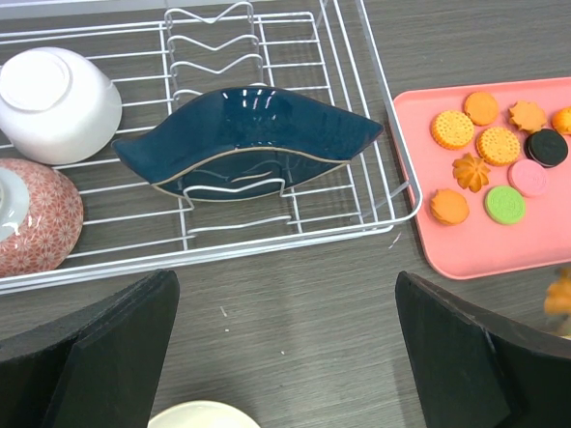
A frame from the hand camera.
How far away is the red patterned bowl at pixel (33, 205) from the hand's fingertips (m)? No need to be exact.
0.26 metres
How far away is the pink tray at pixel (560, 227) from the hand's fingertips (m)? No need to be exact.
0.40 metres
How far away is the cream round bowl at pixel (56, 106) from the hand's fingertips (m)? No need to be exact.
0.29 metres
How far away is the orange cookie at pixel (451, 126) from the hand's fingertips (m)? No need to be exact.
0.36 metres
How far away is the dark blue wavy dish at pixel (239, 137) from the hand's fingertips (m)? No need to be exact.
0.14 metres
